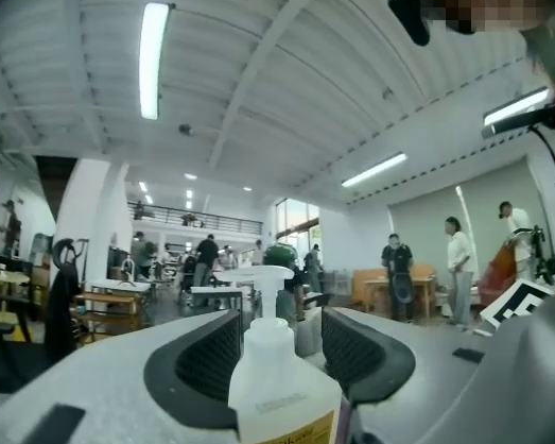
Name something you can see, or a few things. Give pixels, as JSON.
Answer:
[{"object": "soap dispenser", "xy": [280, 404]}]

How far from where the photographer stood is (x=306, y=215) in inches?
213.10

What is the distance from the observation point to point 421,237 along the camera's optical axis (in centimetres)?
293.1

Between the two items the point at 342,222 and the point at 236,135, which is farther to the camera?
the point at 342,222

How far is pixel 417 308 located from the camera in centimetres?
215.7

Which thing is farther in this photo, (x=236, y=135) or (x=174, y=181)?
(x=174, y=181)

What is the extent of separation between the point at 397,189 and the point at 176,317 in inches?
205.03

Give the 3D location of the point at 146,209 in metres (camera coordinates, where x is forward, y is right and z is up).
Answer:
(4.829, -4.633, 0.484)

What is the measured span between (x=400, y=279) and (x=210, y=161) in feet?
11.496

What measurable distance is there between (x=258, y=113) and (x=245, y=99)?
0.795 feet

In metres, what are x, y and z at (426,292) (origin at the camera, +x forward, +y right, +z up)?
(2.032, 2.595, -1.203)

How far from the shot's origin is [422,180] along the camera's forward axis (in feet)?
9.358

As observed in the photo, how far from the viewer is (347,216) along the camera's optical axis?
4.586 meters

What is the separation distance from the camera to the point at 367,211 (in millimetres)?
4077

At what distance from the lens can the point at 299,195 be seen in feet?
11.846

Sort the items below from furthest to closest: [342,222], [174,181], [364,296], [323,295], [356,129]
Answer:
[342,222]
[174,181]
[364,296]
[323,295]
[356,129]

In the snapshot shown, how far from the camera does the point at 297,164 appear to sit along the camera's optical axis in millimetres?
2815

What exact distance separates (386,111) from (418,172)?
81.43 inches
